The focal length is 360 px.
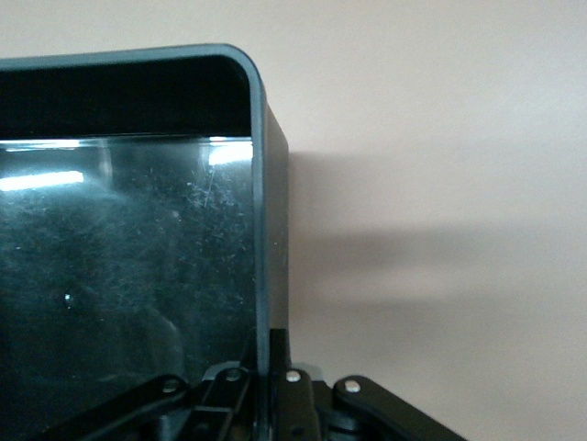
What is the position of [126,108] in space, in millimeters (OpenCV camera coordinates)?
(-80, -53, 167)

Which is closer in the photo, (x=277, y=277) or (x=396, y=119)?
(x=277, y=277)

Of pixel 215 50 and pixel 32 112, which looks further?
pixel 32 112

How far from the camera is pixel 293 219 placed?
0.896ft

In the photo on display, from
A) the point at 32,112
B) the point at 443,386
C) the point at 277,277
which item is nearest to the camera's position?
the point at 277,277

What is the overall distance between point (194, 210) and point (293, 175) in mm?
83

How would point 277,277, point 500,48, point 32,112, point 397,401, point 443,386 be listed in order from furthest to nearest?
point 443,386
point 500,48
point 32,112
point 277,277
point 397,401

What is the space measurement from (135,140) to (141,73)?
10.5 centimetres

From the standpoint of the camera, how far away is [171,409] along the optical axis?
0.105 metres

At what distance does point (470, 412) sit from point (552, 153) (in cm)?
21.6

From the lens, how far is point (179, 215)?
0.731ft

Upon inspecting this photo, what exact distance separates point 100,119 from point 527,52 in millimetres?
293

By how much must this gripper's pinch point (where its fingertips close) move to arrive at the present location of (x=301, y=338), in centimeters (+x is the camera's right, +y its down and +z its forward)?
(1.5, 3.3, 11.9)

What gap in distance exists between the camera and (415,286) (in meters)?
0.278

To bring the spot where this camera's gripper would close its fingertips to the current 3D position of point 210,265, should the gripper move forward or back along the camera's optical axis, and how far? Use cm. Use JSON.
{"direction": "forward", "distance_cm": 6.1}

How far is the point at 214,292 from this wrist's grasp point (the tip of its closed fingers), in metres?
0.077

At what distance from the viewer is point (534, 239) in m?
0.273

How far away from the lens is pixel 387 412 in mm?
99

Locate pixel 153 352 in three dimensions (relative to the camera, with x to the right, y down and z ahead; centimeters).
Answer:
(-9.5, 8.7, 23.6)

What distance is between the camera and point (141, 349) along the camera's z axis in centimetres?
23.7

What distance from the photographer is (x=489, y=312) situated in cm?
28.0

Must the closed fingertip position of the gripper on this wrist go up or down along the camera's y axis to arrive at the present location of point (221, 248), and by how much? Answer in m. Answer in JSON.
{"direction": "up", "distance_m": 0.043}

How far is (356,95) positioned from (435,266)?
0.475ft

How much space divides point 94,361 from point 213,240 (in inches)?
4.80

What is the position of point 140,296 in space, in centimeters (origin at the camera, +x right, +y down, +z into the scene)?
(-10.2, 4.9, 23.2)

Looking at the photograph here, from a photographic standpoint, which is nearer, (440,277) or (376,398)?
(376,398)

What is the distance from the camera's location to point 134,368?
239mm
